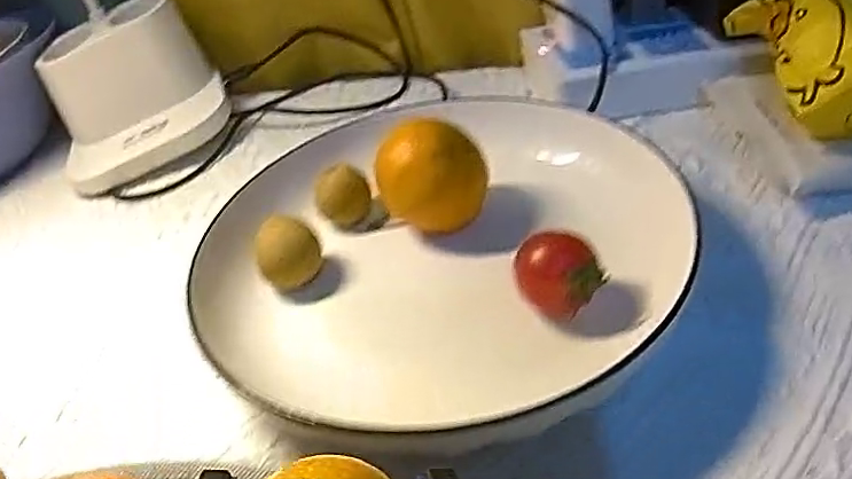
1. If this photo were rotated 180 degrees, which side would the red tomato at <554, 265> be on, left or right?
Left.
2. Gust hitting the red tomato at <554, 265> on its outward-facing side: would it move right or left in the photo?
Left.
